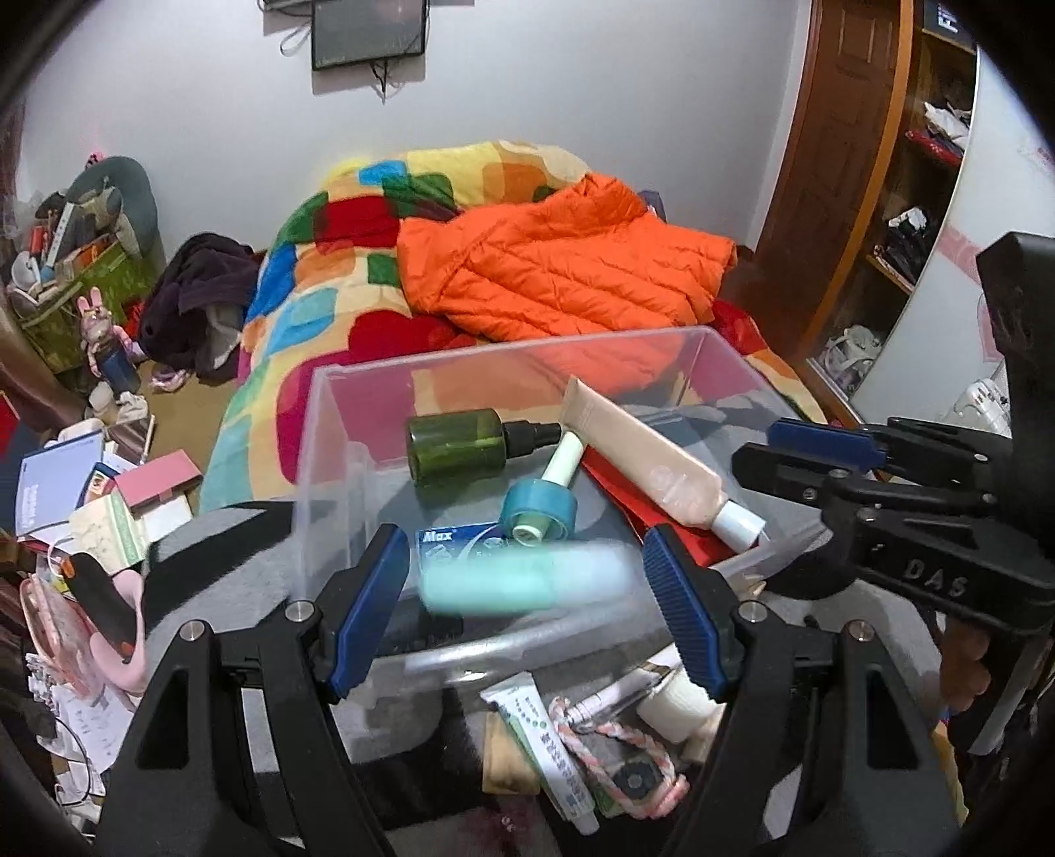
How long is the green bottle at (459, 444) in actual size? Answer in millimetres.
Approximately 92 mm.
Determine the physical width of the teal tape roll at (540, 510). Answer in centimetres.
Approximately 3.6 cm.
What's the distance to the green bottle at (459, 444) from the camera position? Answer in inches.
Approximately 8.8 in.
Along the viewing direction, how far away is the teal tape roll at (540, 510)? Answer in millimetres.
Approximately 191 mm.
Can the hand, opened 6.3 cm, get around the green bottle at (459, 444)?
Yes.
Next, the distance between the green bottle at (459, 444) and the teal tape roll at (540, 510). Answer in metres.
Approximately 0.062 m.
